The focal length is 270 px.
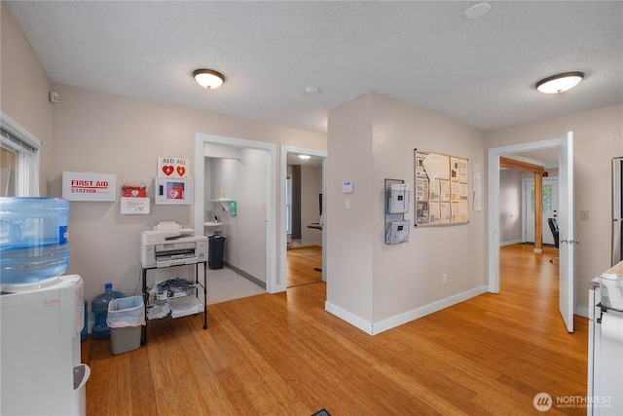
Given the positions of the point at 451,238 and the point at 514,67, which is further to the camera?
the point at 451,238

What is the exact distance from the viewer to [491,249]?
4043 mm

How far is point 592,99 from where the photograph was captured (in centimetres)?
289

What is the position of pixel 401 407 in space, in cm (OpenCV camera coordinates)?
(58, 128, 174)

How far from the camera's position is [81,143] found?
266 cm

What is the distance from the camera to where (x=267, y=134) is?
384cm

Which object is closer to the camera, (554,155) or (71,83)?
(71,83)

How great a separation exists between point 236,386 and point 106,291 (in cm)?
174

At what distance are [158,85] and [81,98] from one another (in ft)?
2.60

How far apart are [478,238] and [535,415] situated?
2626 mm

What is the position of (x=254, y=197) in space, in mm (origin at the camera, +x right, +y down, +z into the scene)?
(-920, -173, 4395)

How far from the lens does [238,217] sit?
5.01m

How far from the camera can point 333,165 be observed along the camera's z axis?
321cm

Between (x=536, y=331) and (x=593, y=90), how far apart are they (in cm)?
245

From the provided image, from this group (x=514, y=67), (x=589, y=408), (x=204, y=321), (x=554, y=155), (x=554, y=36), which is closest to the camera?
(x=589, y=408)

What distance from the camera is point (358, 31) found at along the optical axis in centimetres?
181

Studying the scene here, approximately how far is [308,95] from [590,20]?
2.11m

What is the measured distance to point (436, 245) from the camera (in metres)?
3.31

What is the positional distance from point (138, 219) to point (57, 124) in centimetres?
112

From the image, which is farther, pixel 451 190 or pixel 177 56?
pixel 451 190

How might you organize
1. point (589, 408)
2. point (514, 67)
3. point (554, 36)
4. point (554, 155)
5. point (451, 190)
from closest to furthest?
point (589, 408) < point (554, 36) < point (514, 67) < point (451, 190) < point (554, 155)

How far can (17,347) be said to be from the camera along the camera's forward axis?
1171 mm

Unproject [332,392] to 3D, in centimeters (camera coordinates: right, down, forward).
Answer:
(15, 128, 189)
